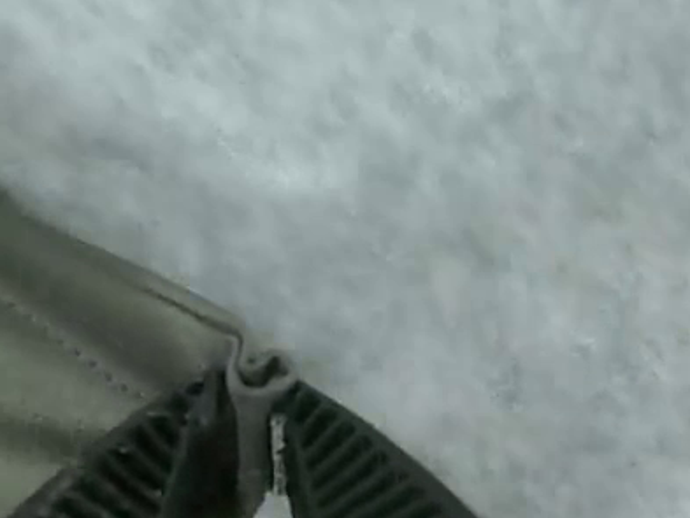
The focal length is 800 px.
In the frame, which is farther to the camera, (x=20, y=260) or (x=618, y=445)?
(x=618, y=445)

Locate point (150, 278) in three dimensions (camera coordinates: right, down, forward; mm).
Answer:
(-37, 4, 150)

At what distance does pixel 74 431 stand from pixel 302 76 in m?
0.082

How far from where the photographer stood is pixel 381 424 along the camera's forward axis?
0.567 feet

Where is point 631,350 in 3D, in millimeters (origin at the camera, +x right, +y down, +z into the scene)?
(64, 21, 185)

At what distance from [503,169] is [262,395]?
72 millimetres

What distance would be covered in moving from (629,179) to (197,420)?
10.9 cm

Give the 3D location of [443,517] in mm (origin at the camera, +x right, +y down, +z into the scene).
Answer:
(12, 32, 98)

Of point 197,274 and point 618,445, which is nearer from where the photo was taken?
point 197,274

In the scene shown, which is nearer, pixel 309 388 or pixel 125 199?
pixel 309 388

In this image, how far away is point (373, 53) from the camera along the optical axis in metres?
0.156

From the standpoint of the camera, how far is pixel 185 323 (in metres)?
0.152

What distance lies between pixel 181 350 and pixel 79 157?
0.041 metres

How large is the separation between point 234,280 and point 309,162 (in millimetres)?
28

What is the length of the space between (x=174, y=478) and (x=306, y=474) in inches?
0.71

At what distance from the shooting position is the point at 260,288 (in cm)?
16.0

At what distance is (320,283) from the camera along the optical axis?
163 mm

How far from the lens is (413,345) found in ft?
0.562

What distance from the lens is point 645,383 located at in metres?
0.188

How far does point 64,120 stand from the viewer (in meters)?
0.144

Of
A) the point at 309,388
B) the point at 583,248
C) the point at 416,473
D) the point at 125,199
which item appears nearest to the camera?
the point at 416,473

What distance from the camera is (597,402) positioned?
0.609 ft

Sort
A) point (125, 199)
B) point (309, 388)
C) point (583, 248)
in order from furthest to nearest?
point (583, 248) → point (125, 199) → point (309, 388)
